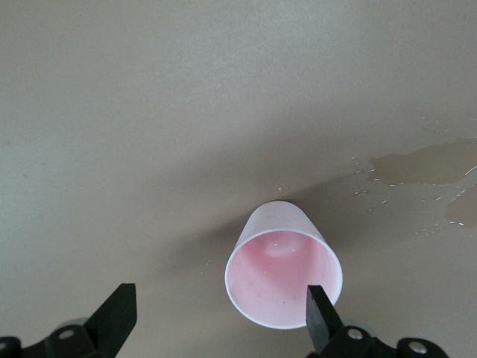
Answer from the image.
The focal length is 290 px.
Robot self-check: advance 2.5 inches in gripper direction; still short of the pink cup? Reply YES or NO.
YES
Does the pink cup lie on the left-hand or right-hand side of the gripper?
right
